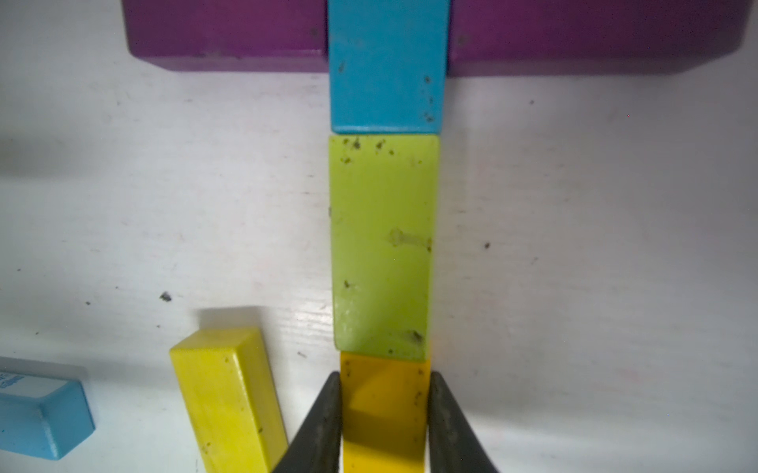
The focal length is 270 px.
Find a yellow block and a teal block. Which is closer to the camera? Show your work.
Yellow block: at (219, 360), depth ≈ 9.5 cm
Teal block: at (388, 36), depth ≈ 6.4 cm
Compare the depths: 6.4 < 9.5
Answer: teal block
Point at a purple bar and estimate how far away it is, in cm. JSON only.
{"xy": [185, 35], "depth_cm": 7.3}
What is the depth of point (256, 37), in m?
0.071
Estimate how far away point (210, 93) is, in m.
0.087
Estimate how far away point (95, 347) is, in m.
0.120
